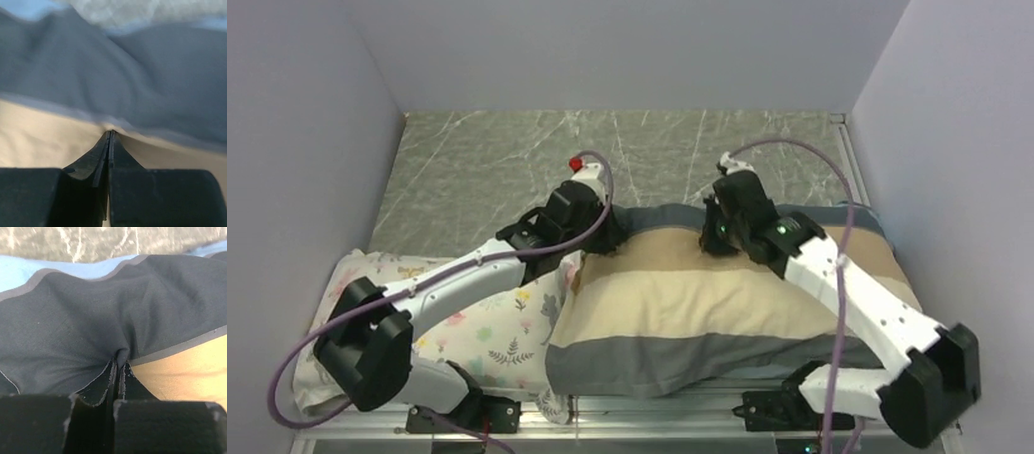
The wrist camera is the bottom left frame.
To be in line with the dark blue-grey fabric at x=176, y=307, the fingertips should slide 2.0 inches to the right.
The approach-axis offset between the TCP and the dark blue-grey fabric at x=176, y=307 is 2.1 inches.
